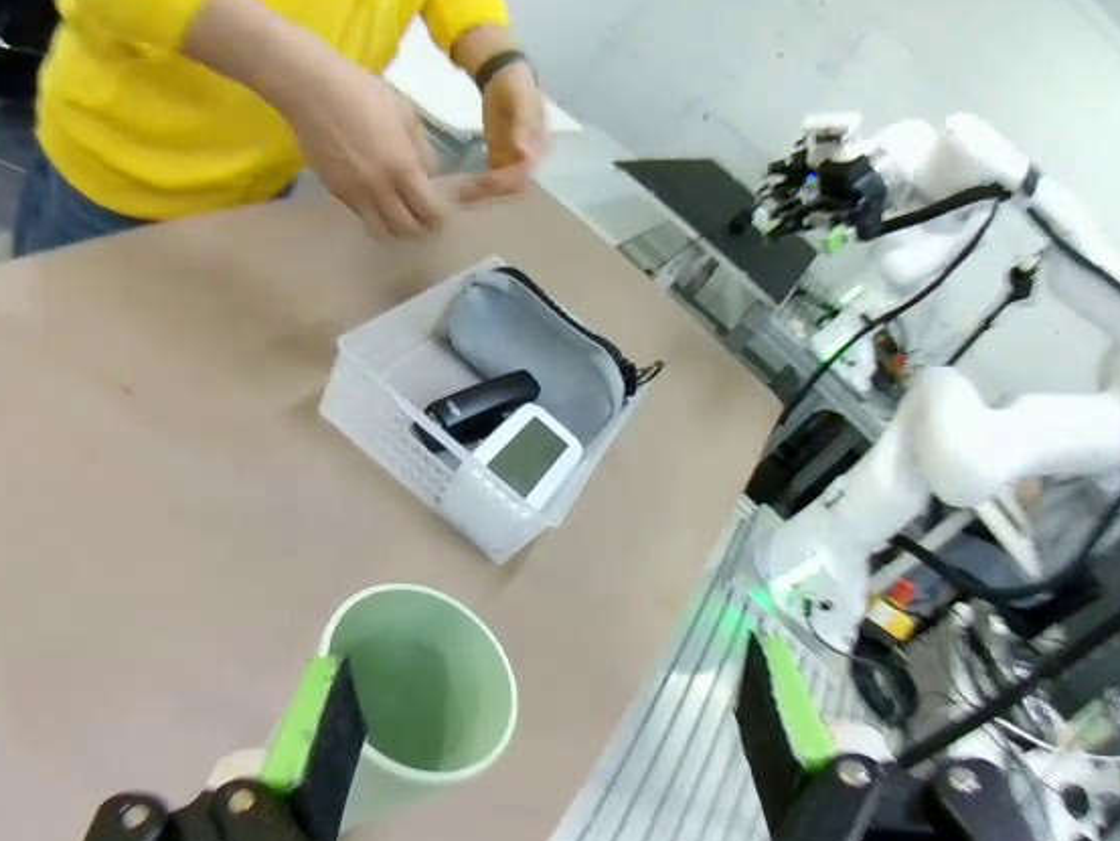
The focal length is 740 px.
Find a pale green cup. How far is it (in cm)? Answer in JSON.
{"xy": [432, 669], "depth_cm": 34.3}
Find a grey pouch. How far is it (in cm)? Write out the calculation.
Location: (503, 325)
Opposite edges: (463, 294), (623, 404)
Size in the image = √((623 - 463)² + (404 - 294)²) = 194 px
True size ≈ 18.8 cm
Depth = focal length × true size / size in the image = 740 × 18.8 / 194 = 71.7 cm
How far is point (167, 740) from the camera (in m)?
0.357
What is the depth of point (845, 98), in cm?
275.5
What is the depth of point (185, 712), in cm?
37.4
